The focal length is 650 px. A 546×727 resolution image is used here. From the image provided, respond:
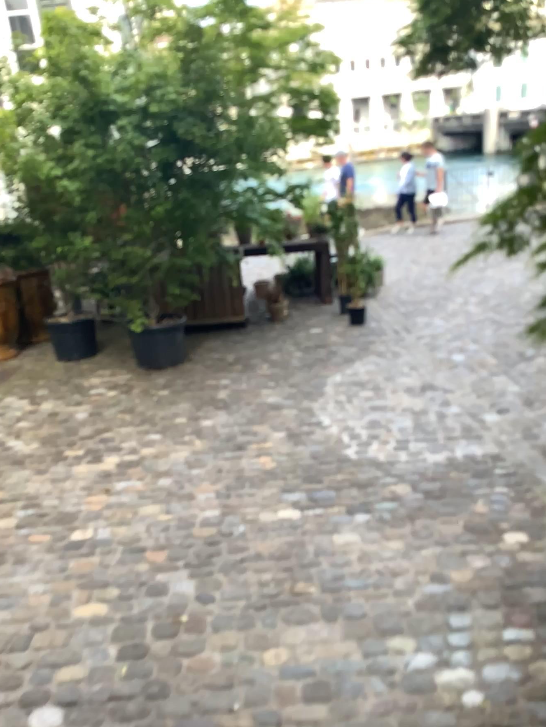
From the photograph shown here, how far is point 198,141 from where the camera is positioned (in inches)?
193

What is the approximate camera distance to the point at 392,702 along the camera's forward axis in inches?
74.8

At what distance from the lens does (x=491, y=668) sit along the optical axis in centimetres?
202

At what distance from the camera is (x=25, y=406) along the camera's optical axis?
470 cm

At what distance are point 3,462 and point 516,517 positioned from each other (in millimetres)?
2799

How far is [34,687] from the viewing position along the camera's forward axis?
205 cm

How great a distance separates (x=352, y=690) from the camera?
1954 mm

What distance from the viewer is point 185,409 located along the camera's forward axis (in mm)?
4447

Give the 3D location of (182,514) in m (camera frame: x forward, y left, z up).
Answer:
(3.04, 0.42, -0.71)

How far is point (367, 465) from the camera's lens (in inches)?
135

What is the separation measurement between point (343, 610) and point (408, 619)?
0.23 metres

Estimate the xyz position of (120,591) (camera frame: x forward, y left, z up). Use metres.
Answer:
(2.50, 0.58, -0.88)

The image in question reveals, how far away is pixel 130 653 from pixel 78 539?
0.83 m

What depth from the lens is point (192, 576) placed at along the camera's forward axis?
2.57 metres

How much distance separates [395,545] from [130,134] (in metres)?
3.41

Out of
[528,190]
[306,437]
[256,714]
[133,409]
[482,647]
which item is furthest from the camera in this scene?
[133,409]

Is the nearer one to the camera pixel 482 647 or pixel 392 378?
pixel 482 647

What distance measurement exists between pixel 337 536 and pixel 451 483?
2.37 ft

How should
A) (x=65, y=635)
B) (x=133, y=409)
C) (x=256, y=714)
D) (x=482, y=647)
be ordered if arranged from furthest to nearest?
(x=133, y=409), (x=65, y=635), (x=482, y=647), (x=256, y=714)

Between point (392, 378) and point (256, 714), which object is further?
point (392, 378)

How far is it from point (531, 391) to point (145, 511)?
8.60 ft

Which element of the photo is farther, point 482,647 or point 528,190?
point 482,647

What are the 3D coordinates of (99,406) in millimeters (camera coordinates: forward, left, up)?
(4613, 1228, -305)
